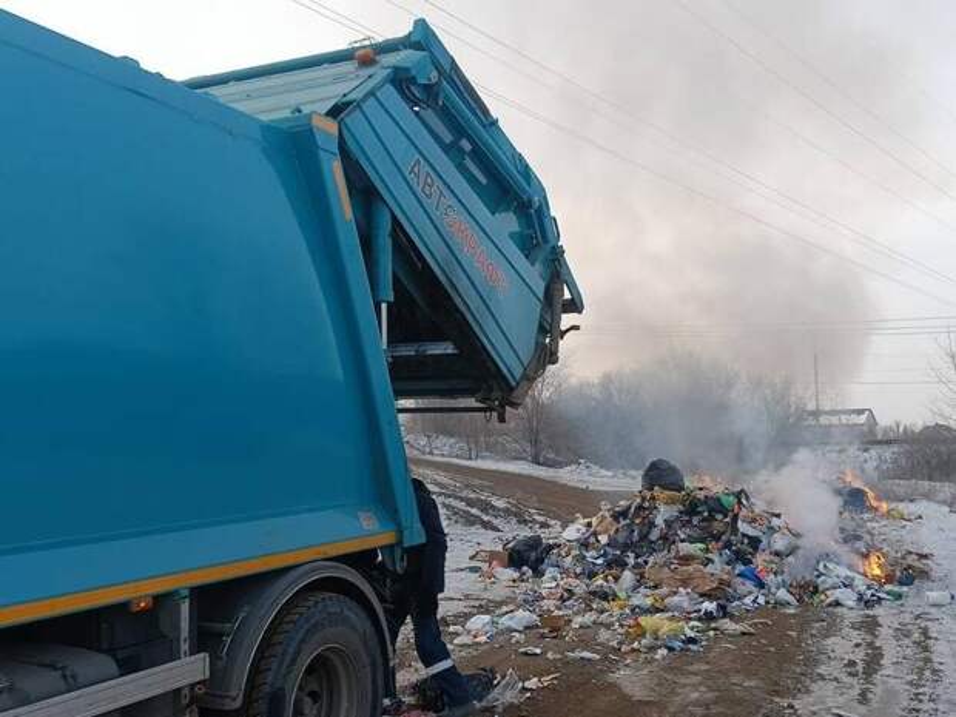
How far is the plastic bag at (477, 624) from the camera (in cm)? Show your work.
Edge pixels: (464, 627), (493, 627)
True size ≈ 24.3 cm
Size in the image = 493 - 464 = 29 px
Focal length ≈ 900 px
Distance from the camera = focal length * true size / size in the image = 900 * 24.3 / 29 = 754.1 cm
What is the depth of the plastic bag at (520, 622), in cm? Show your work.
Edge pixels: (496, 620), (538, 620)
True size ≈ 35.2 cm
Size in the image = 538 - 496 = 42 px
Distance from the camera = focal length * true size / size in the image = 900 * 35.2 / 42 = 754.3 cm
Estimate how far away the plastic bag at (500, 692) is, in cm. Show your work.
Edge pixels: (515, 672), (481, 709)
True size ≈ 29.2 cm
Size in the image = sqrt((515 - 481)^2 + (709 - 672)^2) = 50 px
Distance from the camera = focal length * true size / size in the image = 900 * 29.2 / 50 = 525.6 cm
